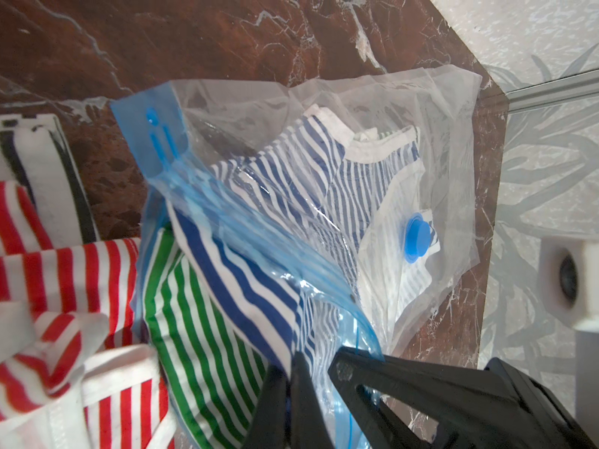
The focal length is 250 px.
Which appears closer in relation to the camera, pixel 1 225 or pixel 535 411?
pixel 1 225

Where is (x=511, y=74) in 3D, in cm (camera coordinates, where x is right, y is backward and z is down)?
(39.6, -49.2, -26.4)

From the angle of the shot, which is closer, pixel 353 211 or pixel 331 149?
pixel 331 149

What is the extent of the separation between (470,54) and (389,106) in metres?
0.23

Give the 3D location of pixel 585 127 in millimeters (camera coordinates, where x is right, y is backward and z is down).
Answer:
(512, -479, -164)

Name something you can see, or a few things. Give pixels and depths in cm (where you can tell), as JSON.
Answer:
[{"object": "valve cap", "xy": [414, 240], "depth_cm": 29.1}, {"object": "vacuum bag", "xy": [445, 127]}]

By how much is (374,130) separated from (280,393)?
0.804 feet

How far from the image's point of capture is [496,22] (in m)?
0.39

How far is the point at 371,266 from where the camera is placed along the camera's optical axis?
0.864 feet

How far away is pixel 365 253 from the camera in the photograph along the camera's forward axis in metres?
0.26

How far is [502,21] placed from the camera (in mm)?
382

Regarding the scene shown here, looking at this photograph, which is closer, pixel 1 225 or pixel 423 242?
pixel 1 225

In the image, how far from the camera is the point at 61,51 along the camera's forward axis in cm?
11.6

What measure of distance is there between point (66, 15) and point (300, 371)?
18.4 centimetres

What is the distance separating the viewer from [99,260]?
108 millimetres

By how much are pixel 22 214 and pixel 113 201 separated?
4.8cm

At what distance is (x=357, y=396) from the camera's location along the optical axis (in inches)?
5.09

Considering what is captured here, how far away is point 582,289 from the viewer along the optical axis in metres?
0.09
